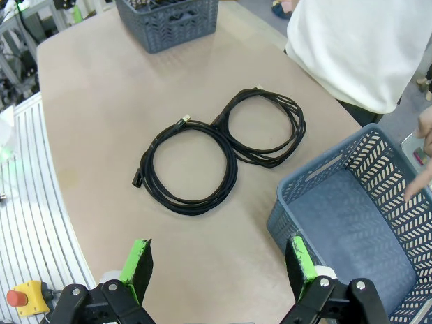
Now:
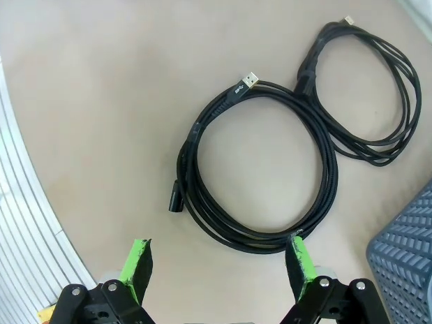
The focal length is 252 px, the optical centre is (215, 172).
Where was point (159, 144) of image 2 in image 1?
[134, 152]
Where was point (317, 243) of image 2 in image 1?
[225, 214]
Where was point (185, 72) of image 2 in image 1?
[154, 117]
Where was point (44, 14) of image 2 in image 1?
[75, 74]
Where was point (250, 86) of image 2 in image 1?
[185, 121]
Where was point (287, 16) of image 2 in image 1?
[217, 88]
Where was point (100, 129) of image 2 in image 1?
[102, 143]
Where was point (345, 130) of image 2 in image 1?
[243, 145]
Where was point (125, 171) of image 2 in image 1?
[112, 165]
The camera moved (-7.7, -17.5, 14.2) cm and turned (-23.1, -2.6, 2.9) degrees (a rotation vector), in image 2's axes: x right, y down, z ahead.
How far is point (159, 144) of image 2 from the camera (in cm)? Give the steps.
In image 1: (134, 152)
Lens distortion: small
Corrected for the turn = (134, 152) rotated by (23.1, 2.6, -2.9) degrees = (134, 46)
Parallax in y = 46 - 144 = -98 px
Pixels from centre = 46 - 172 = -126 px
Depth = (focal length * move down - pixels from centre * move ahead) / parallax = (252 * (-17.5) - (-126) * 14.2) / (-98) = (-4410 - (-1789.2)) / (-98) = -2620.8 / (-98) = 26.7 cm
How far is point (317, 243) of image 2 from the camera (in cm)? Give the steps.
In image 1: (225, 214)
Lens distortion: too large to triangulate
Depth by eye ~ 25.4 cm
